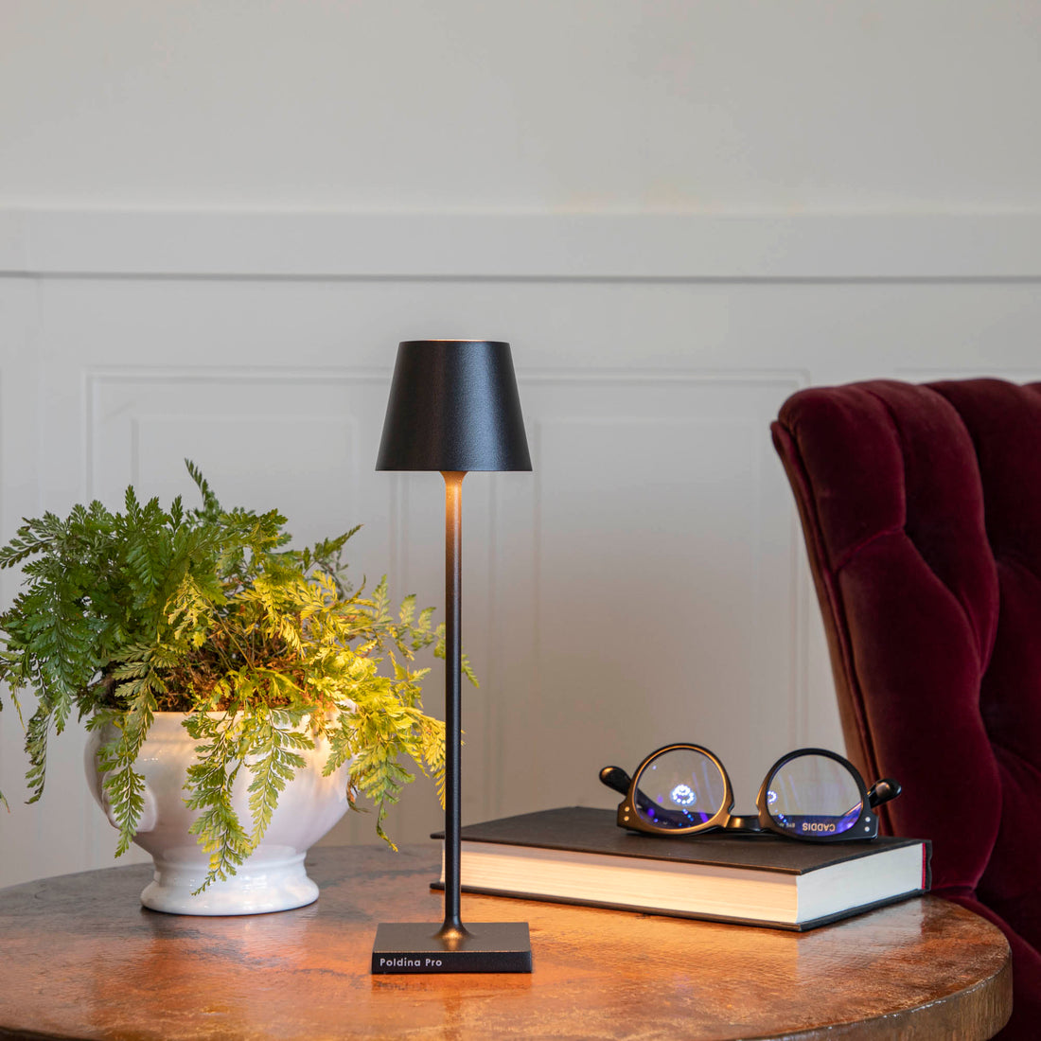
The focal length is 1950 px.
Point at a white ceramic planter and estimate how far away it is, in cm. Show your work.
Pixel: (186, 855)
Edge pixels: (89, 783), (303, 854)
Span in pixels = sqrt((303 - 89)**2 + (854 - 783)**2) = 225 px
Physical span ~ 11.5 cm
Depth = focal length * physical span / span in pixels = 1950 * 11.5 / 225 = 99.7 cm
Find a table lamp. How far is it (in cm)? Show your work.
Pixel: (455, 444)
Edge pixels: (449, 969), (455, 340)
Span in pixels = sqrt((455 - 449)**2 + (969 - 340)**2) = 629 px
Physical span ~ 29.5 cm
Depth = focal length * physical span / span in pixels = 1950 * 29.5 / 629 = 91.5 cm
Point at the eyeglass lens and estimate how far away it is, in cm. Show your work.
Pixel: (813, 797)
Edge pixels: (767, 790), (861, 804)
Span in pixels = sqrt((861 - 767)**2 + (804 - 790)**2) = 95 px
Physical span ~ 5.0 cm
Depth = focal length * physical span / span in pixels = 1950 * 5.0 / 95 = 102.6 cm
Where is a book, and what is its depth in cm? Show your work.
Pixel: (686, 870)
Edge pixels: (432, 836), (927, 886)
Span in pixels = sqrt((927 - 432)**2 + (886 - 836)**2) = 498 px
Physical span ~ 25.4 cm
Depth = focal length * physical span / span in pixels = 1950 * 25.4 / 498 = 99.5 cm
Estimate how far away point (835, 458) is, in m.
1.17
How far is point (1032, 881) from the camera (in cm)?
112.7
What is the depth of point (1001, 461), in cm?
123.5
